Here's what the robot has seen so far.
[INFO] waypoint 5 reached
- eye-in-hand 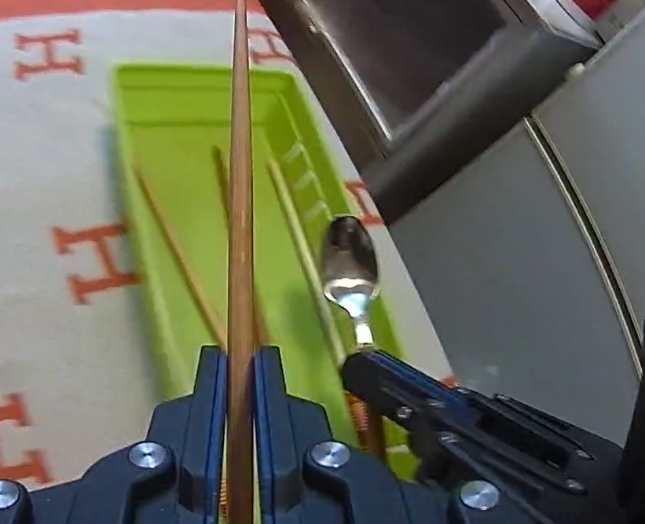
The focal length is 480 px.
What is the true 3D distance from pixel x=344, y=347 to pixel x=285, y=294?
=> about 0.046 m
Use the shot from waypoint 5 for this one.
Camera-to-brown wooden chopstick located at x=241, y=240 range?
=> about 0.130 m
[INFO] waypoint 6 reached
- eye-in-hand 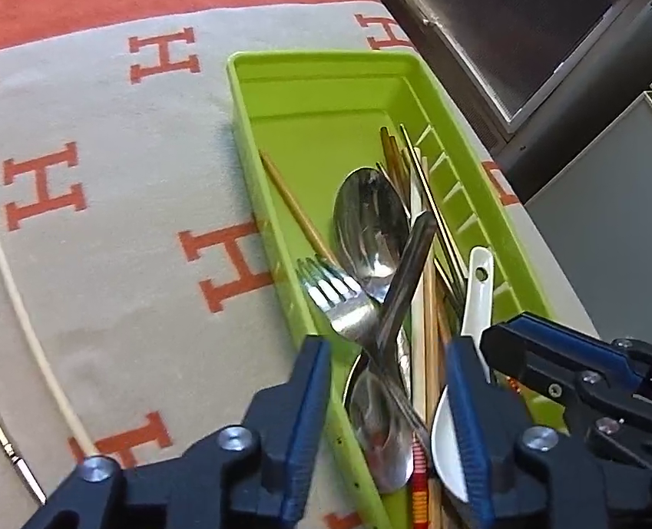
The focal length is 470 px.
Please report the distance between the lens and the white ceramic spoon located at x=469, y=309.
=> about 0.218 m
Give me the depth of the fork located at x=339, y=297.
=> about 0.212 m
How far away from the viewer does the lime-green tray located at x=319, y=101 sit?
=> about 0.271 m
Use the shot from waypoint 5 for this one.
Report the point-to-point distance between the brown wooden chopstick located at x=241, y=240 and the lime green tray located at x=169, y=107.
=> about 0.174 m
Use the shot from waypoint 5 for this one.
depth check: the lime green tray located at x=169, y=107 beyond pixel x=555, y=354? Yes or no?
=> no
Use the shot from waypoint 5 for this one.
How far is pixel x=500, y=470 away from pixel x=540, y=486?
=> about 0.015 m
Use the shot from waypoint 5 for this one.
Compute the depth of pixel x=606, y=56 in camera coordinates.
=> about 0.463 m
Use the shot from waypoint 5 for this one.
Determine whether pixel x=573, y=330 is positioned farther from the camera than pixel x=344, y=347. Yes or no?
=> yes
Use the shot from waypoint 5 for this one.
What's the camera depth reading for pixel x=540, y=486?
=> about 0.127 m
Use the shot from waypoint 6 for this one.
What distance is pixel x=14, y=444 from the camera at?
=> about 0.165 m
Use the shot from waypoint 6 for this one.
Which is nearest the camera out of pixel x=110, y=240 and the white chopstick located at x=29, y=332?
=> the white chopstick located at x=29, y=332
